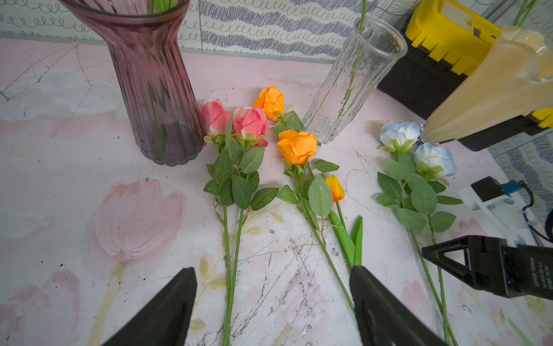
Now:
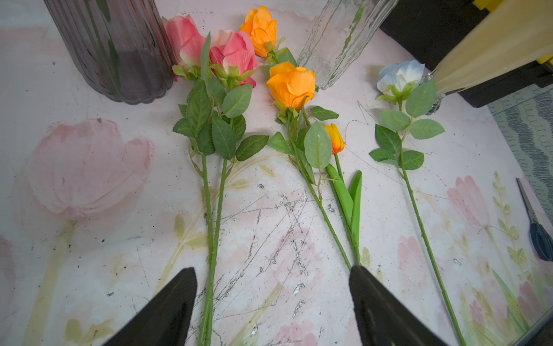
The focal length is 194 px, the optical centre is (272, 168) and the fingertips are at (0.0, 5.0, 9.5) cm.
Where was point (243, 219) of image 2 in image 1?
[256, 261]
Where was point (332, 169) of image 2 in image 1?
[334, 216]
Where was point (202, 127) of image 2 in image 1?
[224, 183]
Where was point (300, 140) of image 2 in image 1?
[305, 190]
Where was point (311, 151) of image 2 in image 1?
[314, 201]
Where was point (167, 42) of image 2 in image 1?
[201, 119]
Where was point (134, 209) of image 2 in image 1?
[169, 252]
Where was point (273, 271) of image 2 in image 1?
[282, 311]
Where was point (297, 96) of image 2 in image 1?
[301, 155]
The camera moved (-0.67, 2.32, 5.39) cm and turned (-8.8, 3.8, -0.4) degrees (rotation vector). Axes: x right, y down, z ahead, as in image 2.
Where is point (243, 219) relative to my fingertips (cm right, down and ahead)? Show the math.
Same point in image 1: (256, 261)
Lens distortion: small
With the camera's turn undone = (256, 261) rotated by (8.8, -3.8, 0.4) degrees = (244, 227)
Parallax in y = 227 - 219 = 8 px, too small to triangulate
Depth ≈ 24.7 cm
Right of the camera ≈ -3.7 cm
Down from the camera ≈ 6.0 cm
Offset = (right, down, depth) - fingertips = (-3.7, 6.0, 24.7) - (0.0, 5.0, 9.5) = (-3.7, 1.0, 15.2) cm
Would the fingertips close on that exact spot? no
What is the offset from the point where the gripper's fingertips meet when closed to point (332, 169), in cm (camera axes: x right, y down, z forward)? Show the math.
Same point in image 1: (334, 216)
Lens distortion: small, but non-square pixels can throw off triangulation
Depth ≈ 28.7 cm
Right of the camera = (x - centre x) · depth / focal length = (332 - 272) · 28.7 / 194 = 8.9 cm
Down from the camera = (y - centre y) · depth / focal length = (169 - 168) · 28.7 / 194 = 0.1 cm
Offset = (right, down, depth) - fingertips = (8.9, 0.1, 28.7) - (0.0, 5.0, 9.5) = (8.9, -4.9, 19.2) cm
Would the fingertips close on that exact spot? no
